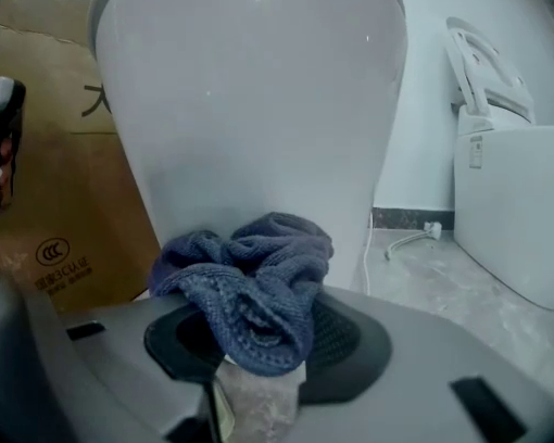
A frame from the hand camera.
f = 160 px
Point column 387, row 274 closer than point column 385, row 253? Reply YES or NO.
YES.

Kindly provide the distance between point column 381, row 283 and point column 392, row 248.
7.2 inches.

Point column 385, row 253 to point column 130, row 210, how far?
26.8 inches.

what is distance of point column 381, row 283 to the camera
13.9 inches.

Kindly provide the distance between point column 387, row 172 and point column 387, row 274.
16.0 inches.

